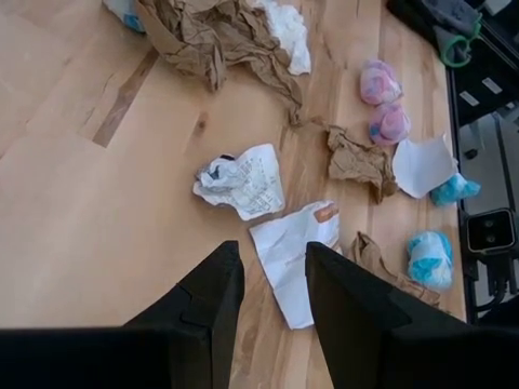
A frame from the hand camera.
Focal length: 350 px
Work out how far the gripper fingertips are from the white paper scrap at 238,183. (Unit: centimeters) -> 13.8 cm
